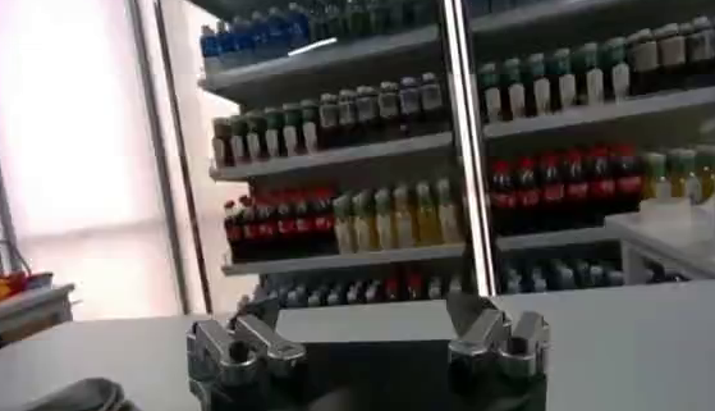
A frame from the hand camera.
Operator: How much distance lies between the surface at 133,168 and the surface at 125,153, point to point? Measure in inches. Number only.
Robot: 3.9
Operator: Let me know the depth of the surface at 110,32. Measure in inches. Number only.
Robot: 92.7
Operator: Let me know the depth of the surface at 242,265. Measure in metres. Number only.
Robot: 1.540
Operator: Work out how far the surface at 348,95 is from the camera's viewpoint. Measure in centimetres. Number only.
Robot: 146.7
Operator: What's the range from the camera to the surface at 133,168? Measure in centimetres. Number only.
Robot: 239.0
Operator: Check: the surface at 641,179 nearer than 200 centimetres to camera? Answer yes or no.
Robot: yes
